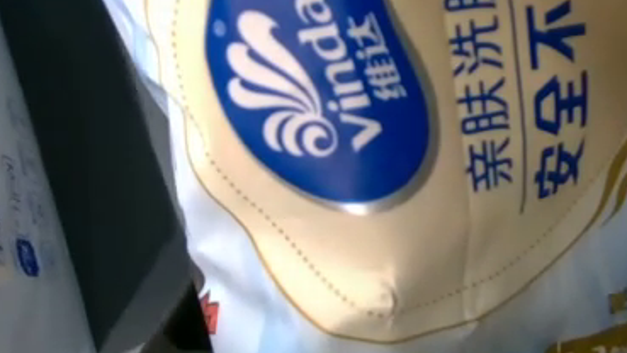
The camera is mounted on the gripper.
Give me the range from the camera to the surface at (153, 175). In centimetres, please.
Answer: About 20.0 cm.
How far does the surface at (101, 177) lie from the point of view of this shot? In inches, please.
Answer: About 7.8 in.
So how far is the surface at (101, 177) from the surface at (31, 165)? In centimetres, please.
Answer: About 4.4 cm.
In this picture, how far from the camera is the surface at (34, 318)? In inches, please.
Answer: About 5.1 in.
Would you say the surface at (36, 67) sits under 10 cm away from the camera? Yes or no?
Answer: No.
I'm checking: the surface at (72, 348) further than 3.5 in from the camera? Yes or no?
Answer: Yes.
